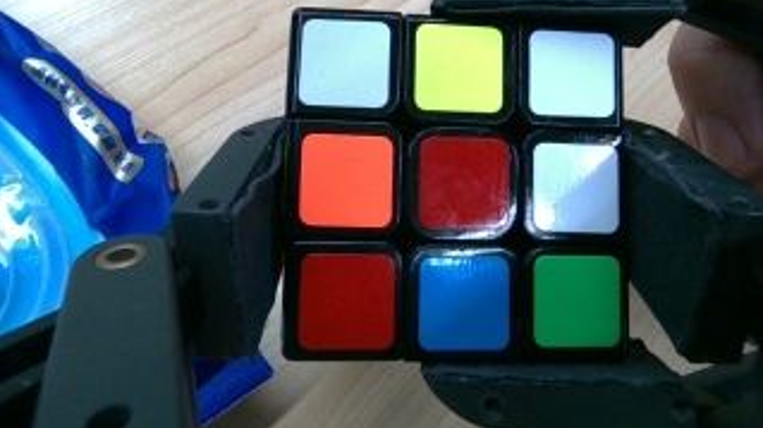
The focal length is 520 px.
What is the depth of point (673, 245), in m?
0.074
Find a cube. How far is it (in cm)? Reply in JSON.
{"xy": [458, 182], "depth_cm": 8.8}
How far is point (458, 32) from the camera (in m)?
0.090
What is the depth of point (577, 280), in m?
0.084
